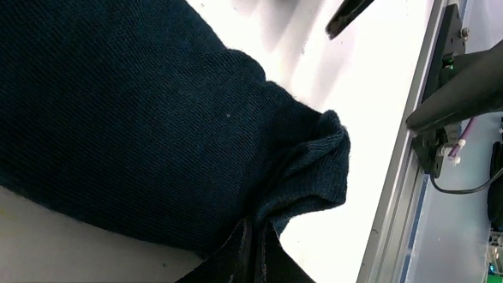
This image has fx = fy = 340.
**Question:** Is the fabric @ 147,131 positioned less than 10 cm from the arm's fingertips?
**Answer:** yes

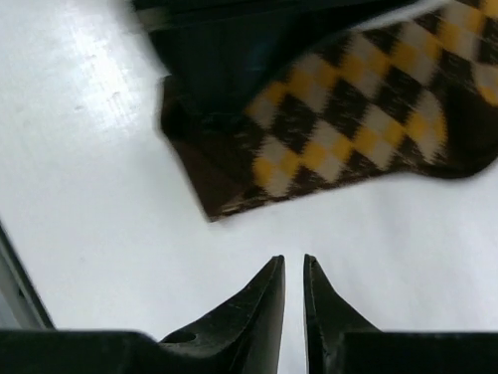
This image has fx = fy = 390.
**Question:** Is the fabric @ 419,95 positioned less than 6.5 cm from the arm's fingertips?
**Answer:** no

